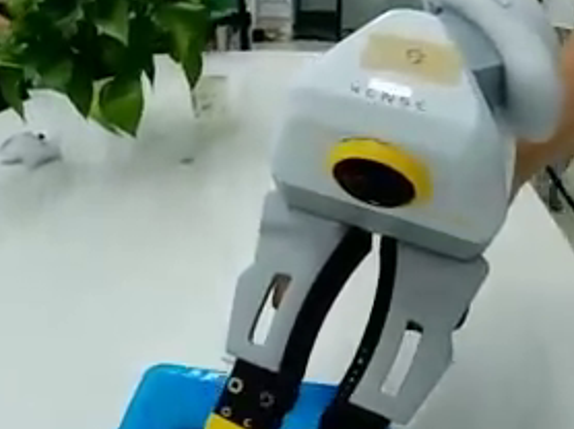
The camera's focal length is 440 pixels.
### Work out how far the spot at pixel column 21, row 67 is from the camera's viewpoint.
Maybe 432 mm.

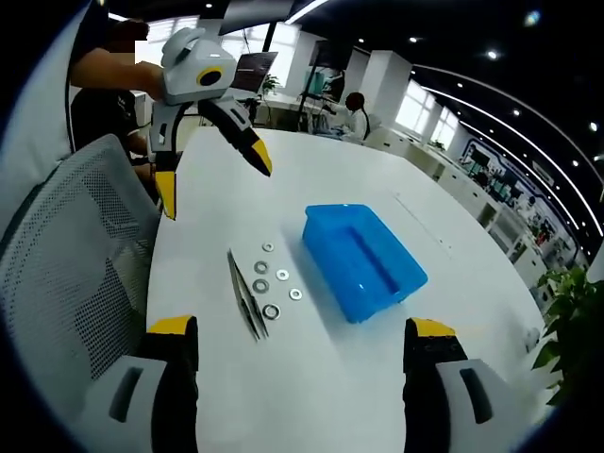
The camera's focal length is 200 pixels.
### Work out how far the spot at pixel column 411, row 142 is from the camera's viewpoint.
Maybe 2572 mm.

